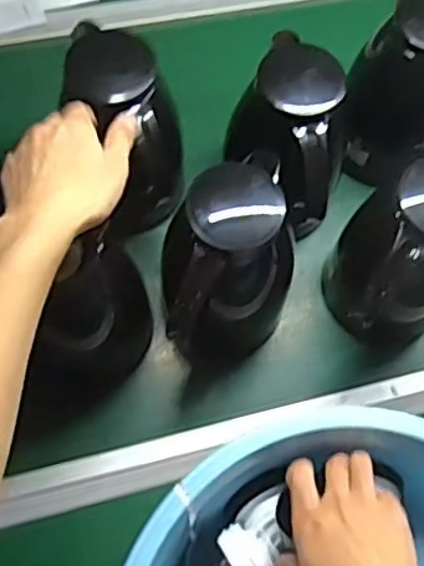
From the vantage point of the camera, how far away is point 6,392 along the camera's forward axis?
38.8 cm

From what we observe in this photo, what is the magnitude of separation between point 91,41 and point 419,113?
13.39 inches

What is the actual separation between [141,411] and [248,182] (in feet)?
0.840

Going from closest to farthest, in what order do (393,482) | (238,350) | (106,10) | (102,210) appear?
1. (102,210)
2. (393,482)
3. (238,350)
4. (106,10)

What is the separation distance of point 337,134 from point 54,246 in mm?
316

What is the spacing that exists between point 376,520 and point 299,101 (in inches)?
13.16

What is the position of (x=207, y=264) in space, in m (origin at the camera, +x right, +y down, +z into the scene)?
(-0.004, -0.015, 0.565)

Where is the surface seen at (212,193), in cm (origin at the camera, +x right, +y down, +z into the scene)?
(0.0, -7.2, 55.8)

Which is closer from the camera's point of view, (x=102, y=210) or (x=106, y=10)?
(x=102, y=210)

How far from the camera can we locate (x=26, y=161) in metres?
0.492

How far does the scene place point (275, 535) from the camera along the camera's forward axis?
58.3 centimetres

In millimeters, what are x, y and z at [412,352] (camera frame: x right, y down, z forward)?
(209, 72, 732)

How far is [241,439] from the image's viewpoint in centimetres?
57.1

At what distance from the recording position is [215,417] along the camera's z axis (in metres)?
0.712

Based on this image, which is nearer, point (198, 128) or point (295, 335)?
point (295, 335)

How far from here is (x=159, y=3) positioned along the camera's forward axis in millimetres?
899

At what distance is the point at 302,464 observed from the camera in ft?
1.846

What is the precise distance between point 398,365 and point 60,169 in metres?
0.426

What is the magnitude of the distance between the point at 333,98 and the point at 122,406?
345 mm

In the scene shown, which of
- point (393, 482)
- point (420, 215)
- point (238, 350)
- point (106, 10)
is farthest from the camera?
point (106, 10)

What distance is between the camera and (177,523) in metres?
0.549

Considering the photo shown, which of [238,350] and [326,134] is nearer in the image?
[326,134]

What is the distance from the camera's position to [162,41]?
35.55 inches
